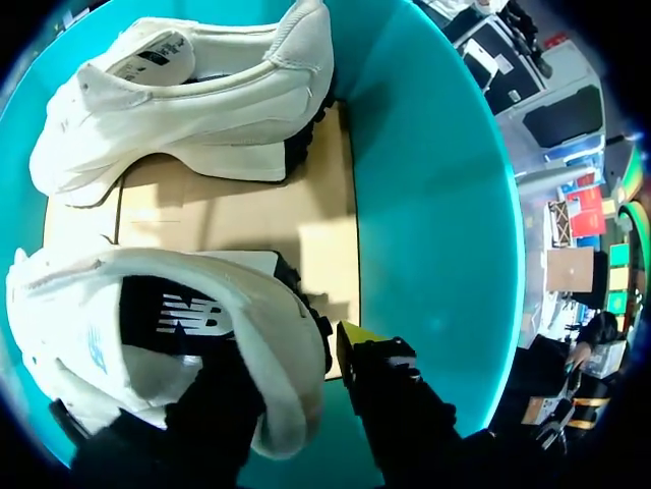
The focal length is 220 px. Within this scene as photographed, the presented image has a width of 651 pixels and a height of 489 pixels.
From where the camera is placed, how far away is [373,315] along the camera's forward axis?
0.155 m

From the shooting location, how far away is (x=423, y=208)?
0.347 feet

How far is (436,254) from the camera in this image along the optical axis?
0.318ft

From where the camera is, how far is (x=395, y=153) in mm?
127

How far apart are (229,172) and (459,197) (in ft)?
0.481

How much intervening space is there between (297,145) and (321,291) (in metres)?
0.113

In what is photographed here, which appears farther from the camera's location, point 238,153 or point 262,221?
point 262,221

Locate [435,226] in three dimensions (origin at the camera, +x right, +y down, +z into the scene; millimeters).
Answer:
(60, -9, 98)

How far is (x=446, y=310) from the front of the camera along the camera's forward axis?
0.292ft

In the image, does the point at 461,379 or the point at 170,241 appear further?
the point at 170,241

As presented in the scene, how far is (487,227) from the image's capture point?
6.7cm

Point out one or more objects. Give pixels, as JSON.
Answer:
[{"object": "cream-white lace-up shoe", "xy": [133, 336]}]

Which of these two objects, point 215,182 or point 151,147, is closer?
point 151,147

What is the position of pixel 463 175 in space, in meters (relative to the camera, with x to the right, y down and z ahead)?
(0.066, -0.031, 0.078)

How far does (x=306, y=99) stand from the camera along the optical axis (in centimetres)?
9.5

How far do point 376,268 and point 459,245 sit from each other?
0.075 metres

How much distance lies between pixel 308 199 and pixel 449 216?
0.112m

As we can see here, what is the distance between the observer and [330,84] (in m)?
0.099
